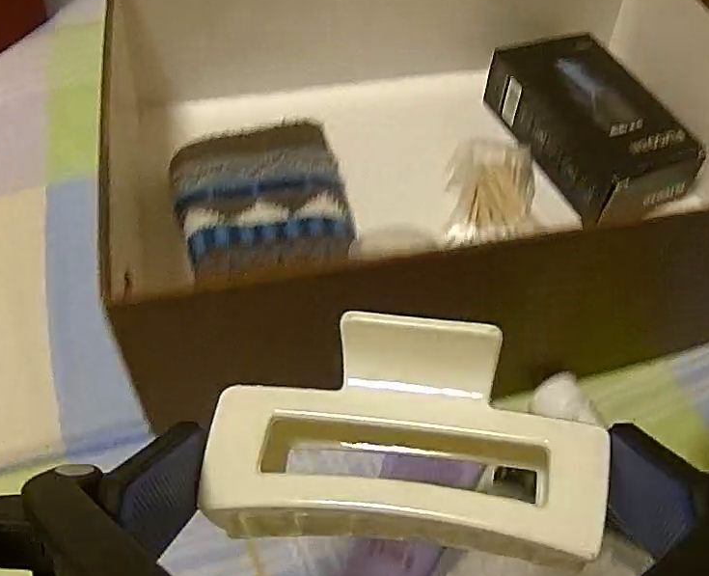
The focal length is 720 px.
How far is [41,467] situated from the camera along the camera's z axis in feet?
0.979

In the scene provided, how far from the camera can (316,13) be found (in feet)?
1.355

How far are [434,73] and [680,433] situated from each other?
0.284 meters

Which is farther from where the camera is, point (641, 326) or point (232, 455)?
point (641, 326)

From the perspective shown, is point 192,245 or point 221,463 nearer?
point 221,463

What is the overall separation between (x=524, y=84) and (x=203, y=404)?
27.1 centimetres

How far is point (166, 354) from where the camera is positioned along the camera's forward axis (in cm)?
23.6

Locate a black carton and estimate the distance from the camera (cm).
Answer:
(595, 139), 38.0 cm

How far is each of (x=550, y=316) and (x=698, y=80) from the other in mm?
226

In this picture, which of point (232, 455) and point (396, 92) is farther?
point (396, 92)

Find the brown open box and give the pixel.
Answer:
(426, 303)

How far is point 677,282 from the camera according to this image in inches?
11.22

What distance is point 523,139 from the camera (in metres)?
0.429

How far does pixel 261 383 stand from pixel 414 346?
126 mm

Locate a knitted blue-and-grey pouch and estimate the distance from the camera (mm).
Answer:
(264, 202), 361 mm

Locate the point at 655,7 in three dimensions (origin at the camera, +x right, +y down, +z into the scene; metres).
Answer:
(0.197, -0.186, 0.421)

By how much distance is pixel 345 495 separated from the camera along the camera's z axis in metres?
0.136

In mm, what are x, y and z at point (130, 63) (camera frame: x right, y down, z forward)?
(-134, -132, 398)

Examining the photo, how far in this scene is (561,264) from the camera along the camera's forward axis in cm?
25.0

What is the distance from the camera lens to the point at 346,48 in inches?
17.28
